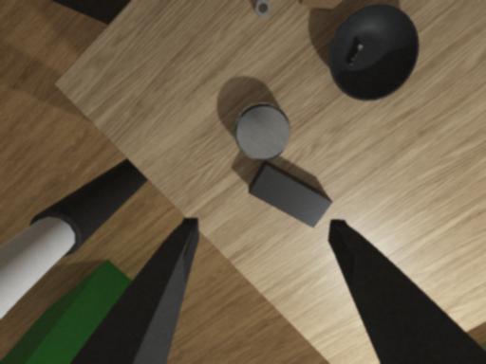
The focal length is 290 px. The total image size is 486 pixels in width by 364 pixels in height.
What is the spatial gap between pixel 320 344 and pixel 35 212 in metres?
1.381

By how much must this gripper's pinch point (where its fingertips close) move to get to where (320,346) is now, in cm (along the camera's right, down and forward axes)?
(14.9, 31.5, 44.1)

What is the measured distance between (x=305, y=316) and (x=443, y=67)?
49.1cm

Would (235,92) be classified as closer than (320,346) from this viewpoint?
Yes

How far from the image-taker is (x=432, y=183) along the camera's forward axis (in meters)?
0.486

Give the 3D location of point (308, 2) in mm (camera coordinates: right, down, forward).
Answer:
(87, -238, 385)

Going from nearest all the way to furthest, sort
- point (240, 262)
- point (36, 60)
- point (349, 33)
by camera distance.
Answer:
point (349, 33) < point (240, 262) < point (36, 60)

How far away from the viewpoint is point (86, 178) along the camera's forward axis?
1.308 m

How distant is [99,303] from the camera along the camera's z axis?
124.1 centimetres

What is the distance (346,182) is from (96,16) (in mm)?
892

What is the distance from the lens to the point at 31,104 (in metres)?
1.206

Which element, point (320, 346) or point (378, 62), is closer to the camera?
point (378, 62)

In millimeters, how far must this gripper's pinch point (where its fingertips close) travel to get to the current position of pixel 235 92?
326

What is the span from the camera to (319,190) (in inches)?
19.32

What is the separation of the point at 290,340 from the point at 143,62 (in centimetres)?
162.4

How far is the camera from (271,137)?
429 mm

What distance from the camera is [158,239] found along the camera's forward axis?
140.3 centimetres

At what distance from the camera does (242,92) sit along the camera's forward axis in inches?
17.43

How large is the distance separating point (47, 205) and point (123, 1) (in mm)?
964

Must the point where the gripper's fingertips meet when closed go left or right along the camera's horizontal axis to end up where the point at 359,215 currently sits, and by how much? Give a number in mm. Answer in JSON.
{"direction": "right", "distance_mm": 191}

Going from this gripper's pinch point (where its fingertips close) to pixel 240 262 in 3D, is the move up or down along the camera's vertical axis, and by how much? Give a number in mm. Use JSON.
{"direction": "down", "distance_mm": 122}

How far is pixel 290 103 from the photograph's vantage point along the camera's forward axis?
1.467ft

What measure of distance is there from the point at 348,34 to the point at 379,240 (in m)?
0.346

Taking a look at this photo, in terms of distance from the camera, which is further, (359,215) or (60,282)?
(60,282)

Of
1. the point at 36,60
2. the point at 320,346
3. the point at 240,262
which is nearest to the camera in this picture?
the point at 240,262

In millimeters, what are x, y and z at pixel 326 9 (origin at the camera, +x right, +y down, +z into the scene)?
(113, -235, 395)

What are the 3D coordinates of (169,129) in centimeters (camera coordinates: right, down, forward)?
(-11.7, -8.4, 46.2)
